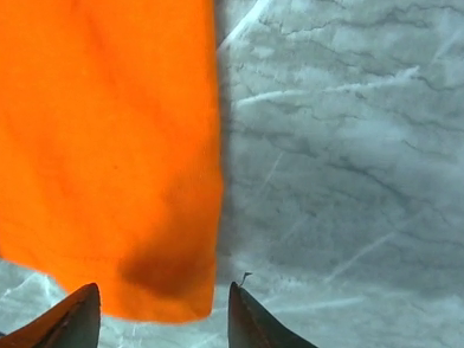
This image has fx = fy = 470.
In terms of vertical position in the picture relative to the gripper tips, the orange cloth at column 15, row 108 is further up.
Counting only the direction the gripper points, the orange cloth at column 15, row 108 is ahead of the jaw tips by 41 mm.
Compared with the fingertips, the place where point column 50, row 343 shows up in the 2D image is lower.
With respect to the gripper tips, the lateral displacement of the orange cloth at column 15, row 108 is 45 mm to the left.
